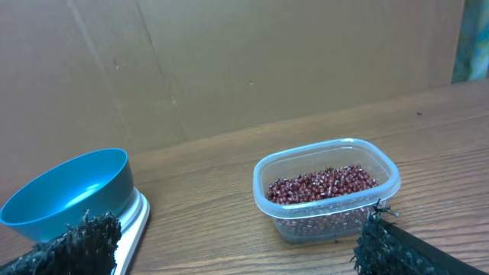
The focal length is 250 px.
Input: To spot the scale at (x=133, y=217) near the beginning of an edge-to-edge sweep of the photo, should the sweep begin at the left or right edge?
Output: left
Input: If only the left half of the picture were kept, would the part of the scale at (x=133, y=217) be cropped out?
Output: no
